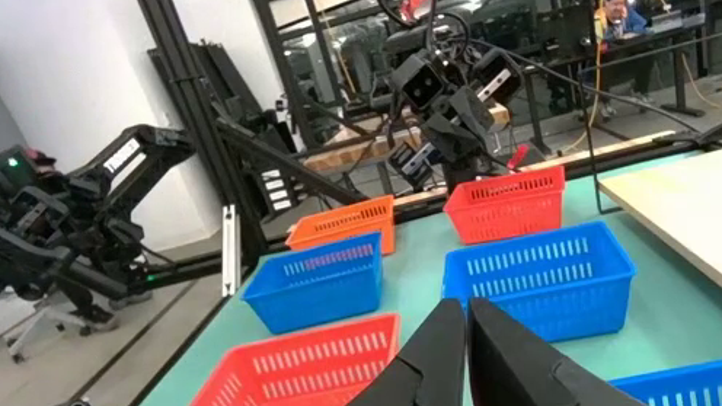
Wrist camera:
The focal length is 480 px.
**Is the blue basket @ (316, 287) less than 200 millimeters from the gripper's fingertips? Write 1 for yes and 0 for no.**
0

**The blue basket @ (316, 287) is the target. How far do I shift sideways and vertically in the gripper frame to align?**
left: 123 millimeters, then down: 158 millimeters

